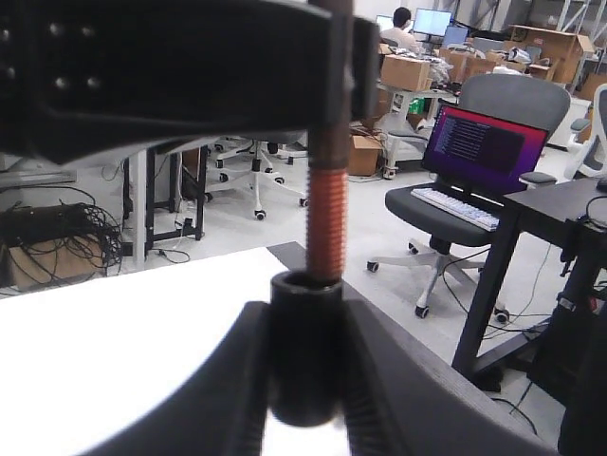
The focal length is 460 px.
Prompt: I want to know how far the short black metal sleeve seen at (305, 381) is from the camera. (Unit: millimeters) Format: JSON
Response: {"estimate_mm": 104}

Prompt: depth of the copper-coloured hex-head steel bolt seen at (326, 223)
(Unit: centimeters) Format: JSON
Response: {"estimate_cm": 10.1}

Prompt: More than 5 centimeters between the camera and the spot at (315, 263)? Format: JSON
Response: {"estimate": true}

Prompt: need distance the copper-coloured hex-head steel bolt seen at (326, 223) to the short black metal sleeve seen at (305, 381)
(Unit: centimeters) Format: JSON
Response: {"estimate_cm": 3.6}

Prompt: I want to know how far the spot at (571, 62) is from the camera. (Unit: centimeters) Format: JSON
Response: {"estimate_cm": 371.5}

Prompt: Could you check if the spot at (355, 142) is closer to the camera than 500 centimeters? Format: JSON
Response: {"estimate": true}

